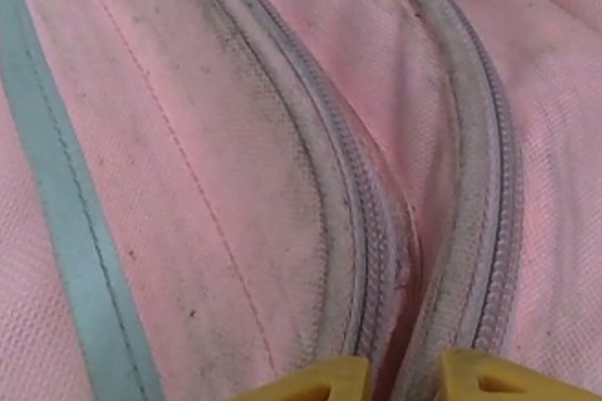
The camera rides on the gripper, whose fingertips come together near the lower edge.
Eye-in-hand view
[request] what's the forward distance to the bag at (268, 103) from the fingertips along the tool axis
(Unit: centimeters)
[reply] 4.9
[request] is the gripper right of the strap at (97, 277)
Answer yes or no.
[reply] yes
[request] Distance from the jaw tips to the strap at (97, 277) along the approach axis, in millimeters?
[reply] 31
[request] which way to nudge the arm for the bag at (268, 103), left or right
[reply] left
